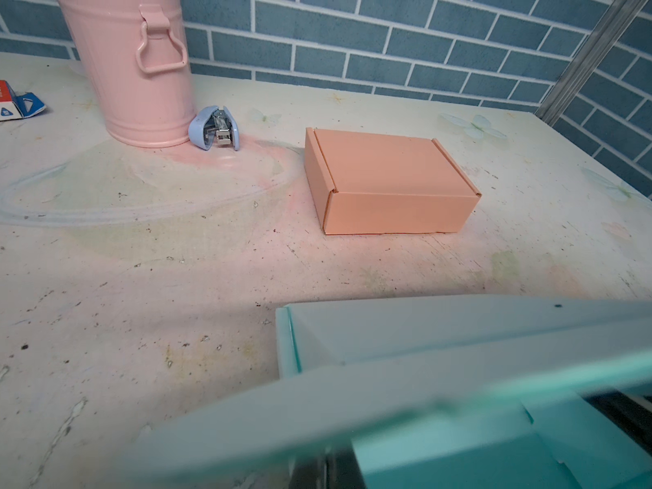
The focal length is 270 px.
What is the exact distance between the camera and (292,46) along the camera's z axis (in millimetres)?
466

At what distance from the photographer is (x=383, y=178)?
254 millimetres

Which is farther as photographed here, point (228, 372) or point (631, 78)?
point (631, 78)

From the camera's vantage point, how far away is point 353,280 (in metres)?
0.23

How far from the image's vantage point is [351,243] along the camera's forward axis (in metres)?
0.25

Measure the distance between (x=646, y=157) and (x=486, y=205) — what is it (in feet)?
1.42

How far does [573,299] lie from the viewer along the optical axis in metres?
0.26

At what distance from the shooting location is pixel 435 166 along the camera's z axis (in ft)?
0.95

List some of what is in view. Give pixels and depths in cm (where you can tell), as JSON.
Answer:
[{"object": "orange box", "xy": [387, 186], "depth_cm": 24.5}, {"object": "paper box", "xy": [450, 330]}]

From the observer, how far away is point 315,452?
0.231 feet

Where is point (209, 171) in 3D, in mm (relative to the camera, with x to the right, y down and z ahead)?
(-119, -68, 284)

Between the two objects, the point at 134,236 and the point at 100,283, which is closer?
the point at 100,283

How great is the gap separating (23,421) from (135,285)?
0.274ft

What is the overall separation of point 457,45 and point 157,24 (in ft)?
1.65

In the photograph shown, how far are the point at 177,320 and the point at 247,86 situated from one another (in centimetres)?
37.5

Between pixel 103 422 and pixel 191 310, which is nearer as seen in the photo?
pixel 103 422

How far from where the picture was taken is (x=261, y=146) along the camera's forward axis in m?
0.33

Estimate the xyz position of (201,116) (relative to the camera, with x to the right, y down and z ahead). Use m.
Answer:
(-0.132, -0.125, 0.300)
